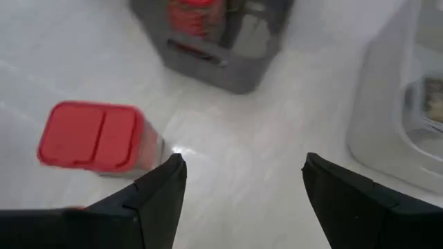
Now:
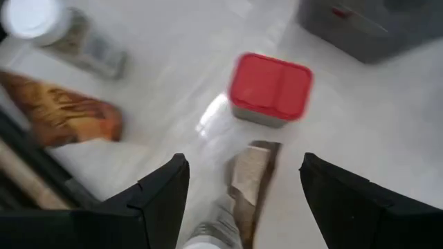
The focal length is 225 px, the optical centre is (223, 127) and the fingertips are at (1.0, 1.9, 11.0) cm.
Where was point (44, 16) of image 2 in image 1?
out of view
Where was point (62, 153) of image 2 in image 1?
out of view
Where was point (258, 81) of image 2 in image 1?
[73, 132]
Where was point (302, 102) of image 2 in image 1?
[129, 146]
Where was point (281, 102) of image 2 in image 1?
[101, 152]
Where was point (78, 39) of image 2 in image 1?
out of view
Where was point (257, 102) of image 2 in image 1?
[72, 156]
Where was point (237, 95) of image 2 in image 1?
[46, 154]
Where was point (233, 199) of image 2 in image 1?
out of view
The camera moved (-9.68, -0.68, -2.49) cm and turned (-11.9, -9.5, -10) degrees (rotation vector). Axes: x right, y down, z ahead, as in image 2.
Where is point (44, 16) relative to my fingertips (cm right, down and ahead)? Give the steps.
Match in image 1: out of view, so can't triangulate
Depth ~ 17.8 cm
Right of the camera ~ -14.3 cm
Down from the camera ~ -8.9 cm
From the fingertips = (right, down, depth) - fingertips = (-14.3, -8.9, 17.8) - (1.0, 1.9, 11.0) = (-15.3, -10.8, 6.8) cm
Is that point where the fingertips would close? no
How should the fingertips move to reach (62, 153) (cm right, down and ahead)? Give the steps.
Match in image 1: out of view, so can't triangulate
Depth ~ 26.0 cm
Right of the camera ~ -18.8 cm
Down from the camera ~ 3.0 cm
From the fingertips = (right, down, depth) - fingertips = (-18.8, 3.0, 26.0) - (1.0, 1.9, 11.0) = (-19.8, 1.1, 15.0) cm
Is that point where the fingertips would close? no
